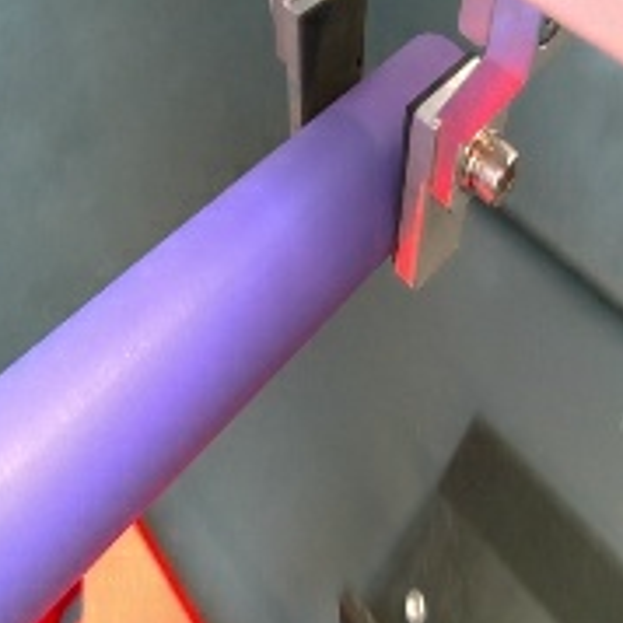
I need the actual distance from the point at column 477, row 152 to the point at column 183, row 334, not the on-screen one.
1. 15.1 centimeters
2. 3.5 centimeters
3. 31.4 centimeters
4. 7.3 centimeters
=> 4
how far away is the point at column 593, row 159 from the camera in this shot
1. 16.4 centimeters
2. 7.9 centimeters
3. 70.4 centimeters
4. 33.9 centimeters
=> 4
For this image, determine the depth of the point at column 57, row 320.
1. 16.5 centimeters
2. 3.8 centimeters
3. 7.9 centimeters
4. 34.5 centimeters
=> 4
ok so the point at column 246, row 166 and the point at column 477, row 152, which one is further away from the camera in this shot
1. the point at column 477, row 152
2. the point at column 246, row 166
=> 2
what depth is the point at column 106, row 215 at
1. 35.3 centimeters
2. 246.2 centimeters
3. 128.9 centimeters
4. 67.5 centimeters
=> 1
For the point at column 183, row 334 and the point at column 561, row 71, which is farther from the camera?
1. the point at column 183, row 334
2. the point at column 561, row 71
=> 2
